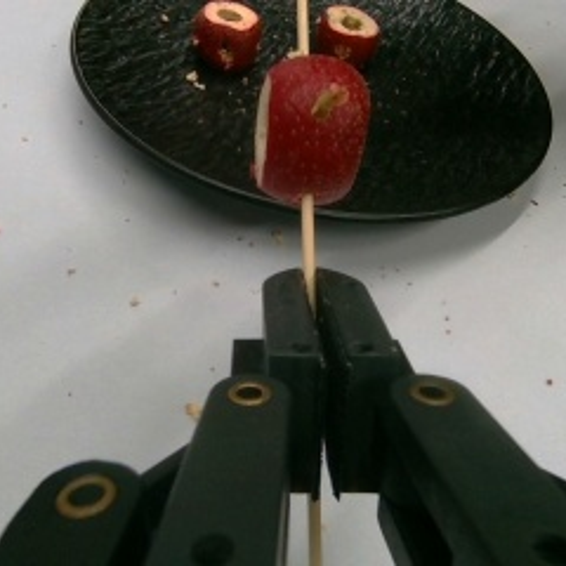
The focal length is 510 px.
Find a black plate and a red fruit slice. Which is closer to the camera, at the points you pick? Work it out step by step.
Black plate: pixel (461, 126), depth ≈ 22.0 cm
Red fruit slice: pixel (312, 121), depth ≈ 9.5 cm
Compare the depths: 9.5 < 22.0
Closer to the camera: red fruit slice
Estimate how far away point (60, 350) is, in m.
0.15
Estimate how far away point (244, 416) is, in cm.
6.7
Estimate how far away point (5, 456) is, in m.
0.13
